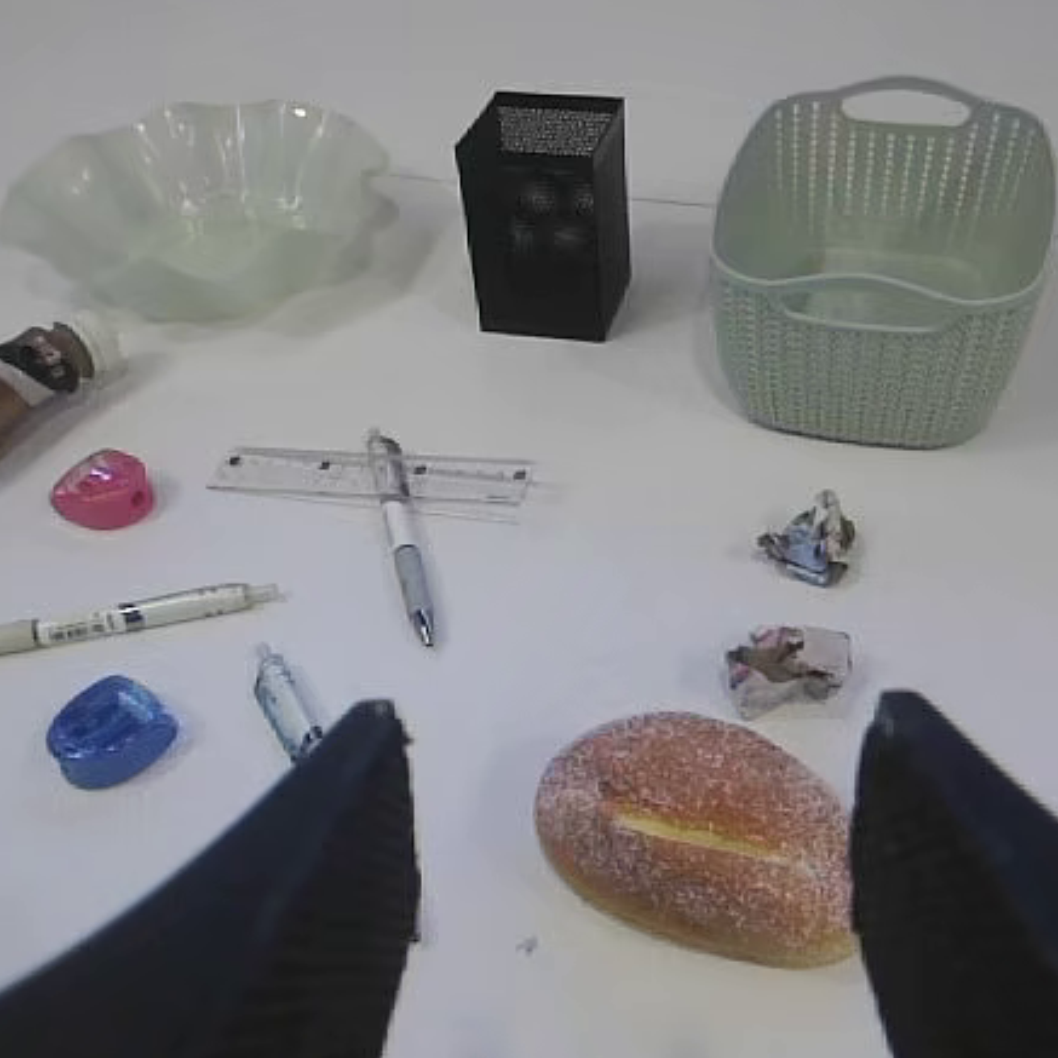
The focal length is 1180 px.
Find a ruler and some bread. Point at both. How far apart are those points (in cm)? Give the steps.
Ruler: at (318, 475), depth ≈ 56.7 cm
Bread: at (683, 821), depth ≈ 35.6 cm
Difference across the image ≈ 19.6 cm
Depth difference = 56.7 - 35.6 = 21.1 cm
Total distance = sqrt(difference across the image^2 + depth difference^2) = sqrt(19.6^2 + 21.1^2) = 28.8 cm
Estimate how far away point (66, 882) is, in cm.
41.3
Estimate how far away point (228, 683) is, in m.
0.475
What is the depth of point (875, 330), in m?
0.508
